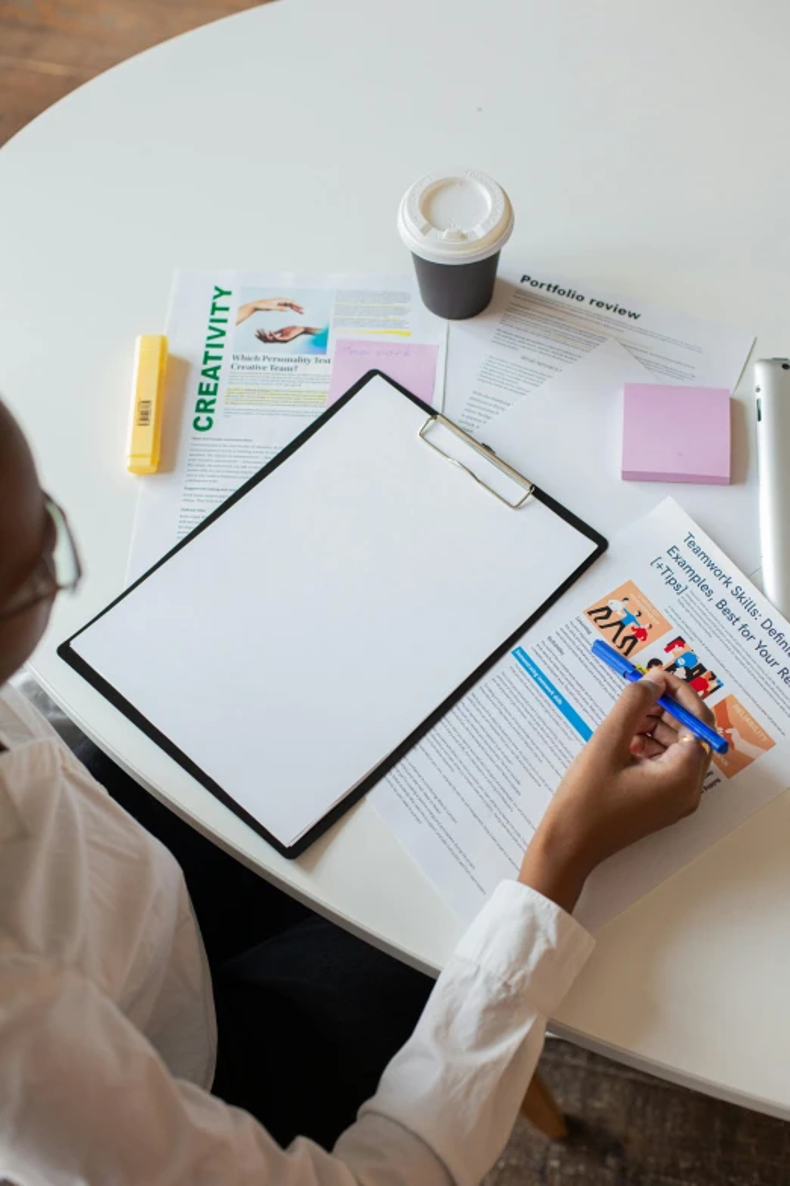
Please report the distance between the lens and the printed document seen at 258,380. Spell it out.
one hundred five centimetres
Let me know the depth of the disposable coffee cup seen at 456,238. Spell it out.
ninety-six centimetres
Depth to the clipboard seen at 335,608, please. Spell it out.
ninety-six centimetres
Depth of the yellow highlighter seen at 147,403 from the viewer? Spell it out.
one hundred four centimetres
